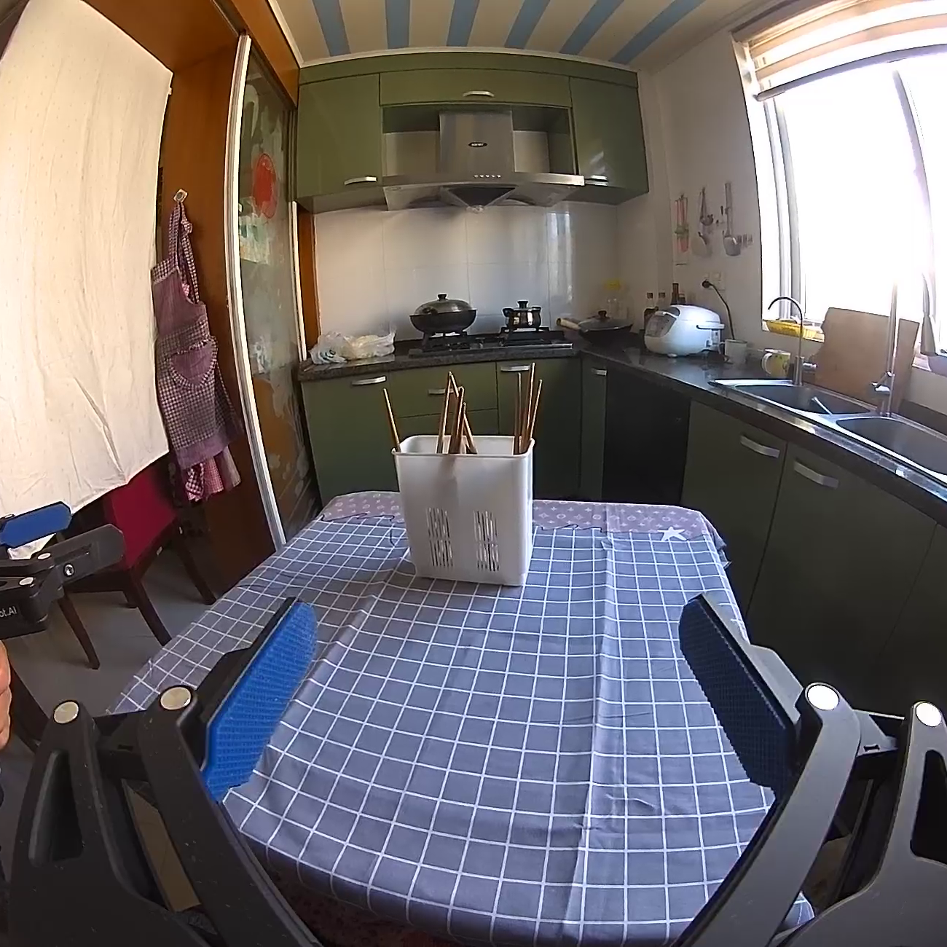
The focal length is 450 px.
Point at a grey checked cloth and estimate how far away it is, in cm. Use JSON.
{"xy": [481, 764], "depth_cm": 28.4}
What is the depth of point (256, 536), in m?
1.464
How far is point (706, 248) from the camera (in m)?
1.655
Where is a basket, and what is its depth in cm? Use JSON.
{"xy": [465, 504], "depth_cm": 46.4}
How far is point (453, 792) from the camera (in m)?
0.261
